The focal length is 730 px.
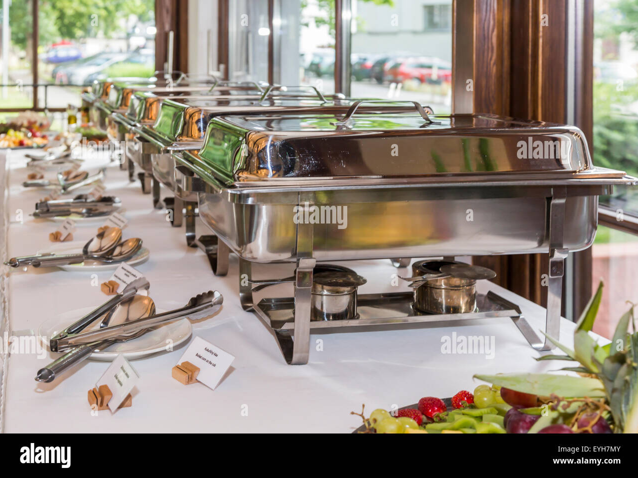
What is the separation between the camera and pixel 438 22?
2417mm

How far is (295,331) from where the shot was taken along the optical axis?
114 centimetres

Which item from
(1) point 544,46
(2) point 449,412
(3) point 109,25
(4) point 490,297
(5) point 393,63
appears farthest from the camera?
(3) point 109,25

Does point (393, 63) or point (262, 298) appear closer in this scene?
point (262, 298)

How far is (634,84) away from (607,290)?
1.58 feet

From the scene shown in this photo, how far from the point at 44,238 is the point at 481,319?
4.19 feet

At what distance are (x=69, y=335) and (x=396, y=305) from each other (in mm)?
561

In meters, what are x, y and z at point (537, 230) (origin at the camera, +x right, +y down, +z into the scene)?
(0.36, -0.01, 1.20)

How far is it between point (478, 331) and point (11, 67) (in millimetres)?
5993

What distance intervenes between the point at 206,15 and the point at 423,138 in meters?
4.70

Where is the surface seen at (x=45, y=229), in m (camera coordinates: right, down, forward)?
(-0.81, -0.03, 2.16)

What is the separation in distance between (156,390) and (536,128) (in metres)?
0.74

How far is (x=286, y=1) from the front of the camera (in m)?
3.95

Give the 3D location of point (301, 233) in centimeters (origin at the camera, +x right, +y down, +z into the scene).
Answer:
(-3, -1, 110)

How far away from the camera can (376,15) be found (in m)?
2.95

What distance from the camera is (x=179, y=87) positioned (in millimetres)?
2929

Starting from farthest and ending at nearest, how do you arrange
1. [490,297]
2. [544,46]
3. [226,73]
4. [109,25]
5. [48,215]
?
[109,25] → [226,73] → [48,215] → [544,46] → [490,297]

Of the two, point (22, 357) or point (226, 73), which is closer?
point (22, 357)

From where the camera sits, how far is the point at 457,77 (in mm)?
1910

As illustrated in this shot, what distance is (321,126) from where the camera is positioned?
126 centimetres

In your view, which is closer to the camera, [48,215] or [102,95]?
[48,215]

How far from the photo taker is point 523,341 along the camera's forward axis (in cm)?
128

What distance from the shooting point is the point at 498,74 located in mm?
1832
